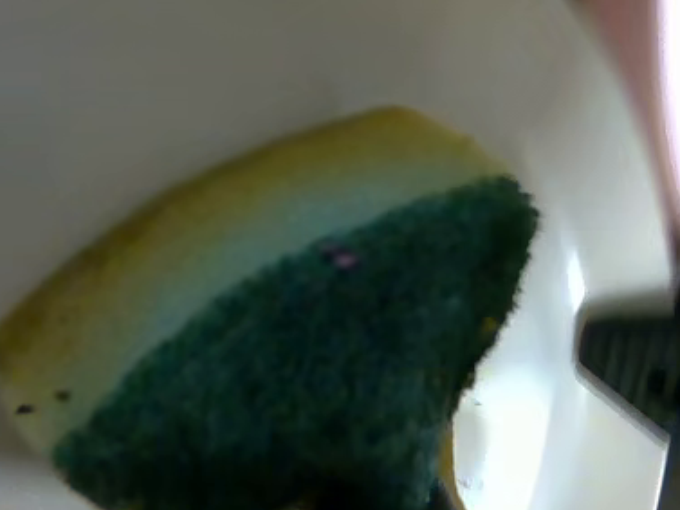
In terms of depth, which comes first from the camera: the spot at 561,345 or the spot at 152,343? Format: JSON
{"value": "spot at 152,343"}
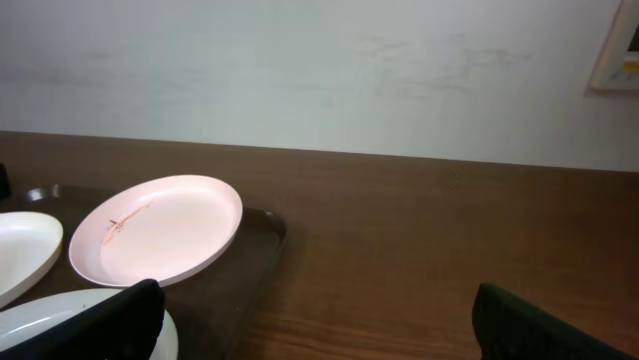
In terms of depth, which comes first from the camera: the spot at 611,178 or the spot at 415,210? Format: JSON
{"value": "spot at 415,210"}
